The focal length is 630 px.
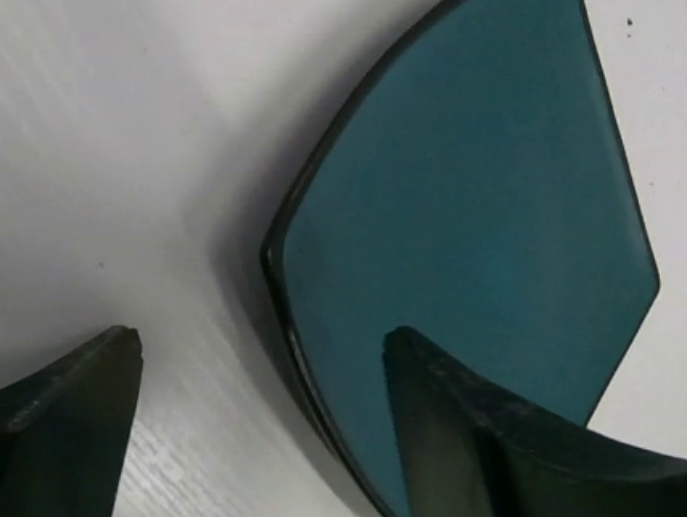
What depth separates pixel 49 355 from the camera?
0.131m

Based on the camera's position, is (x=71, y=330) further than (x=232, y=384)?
No

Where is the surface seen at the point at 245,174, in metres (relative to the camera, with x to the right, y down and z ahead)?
(-0.026, -0.022, 0.165)

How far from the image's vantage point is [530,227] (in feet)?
0.790

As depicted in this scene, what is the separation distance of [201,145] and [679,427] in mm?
372

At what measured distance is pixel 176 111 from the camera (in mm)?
150

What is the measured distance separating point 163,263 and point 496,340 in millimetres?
130

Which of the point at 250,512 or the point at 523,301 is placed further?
the point at 523,301

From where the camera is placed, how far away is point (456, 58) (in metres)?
0.200

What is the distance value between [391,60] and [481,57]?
0.045 m

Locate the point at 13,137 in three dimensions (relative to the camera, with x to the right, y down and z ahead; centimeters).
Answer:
(-6.8, -2.5, 12.4)

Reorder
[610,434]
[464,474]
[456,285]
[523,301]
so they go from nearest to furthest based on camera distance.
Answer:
[464,474] → [456,285] → [523,301] → [610,434]

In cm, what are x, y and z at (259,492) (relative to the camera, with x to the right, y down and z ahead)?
(-2.4, 6.6, 17.5)

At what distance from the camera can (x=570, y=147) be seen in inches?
9.94

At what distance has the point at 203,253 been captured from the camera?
6.21 inches

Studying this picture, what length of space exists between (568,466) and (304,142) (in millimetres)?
127

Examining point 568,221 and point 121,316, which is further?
point 568,221

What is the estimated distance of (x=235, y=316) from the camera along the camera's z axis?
166 millimetres

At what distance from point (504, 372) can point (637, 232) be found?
10.3cm

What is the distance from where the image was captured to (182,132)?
152 millimetres

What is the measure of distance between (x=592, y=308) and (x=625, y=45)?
13.9 cm

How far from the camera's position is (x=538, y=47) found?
0.231 meters

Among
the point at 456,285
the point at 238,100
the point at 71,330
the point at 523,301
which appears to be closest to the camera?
the point at 71,330
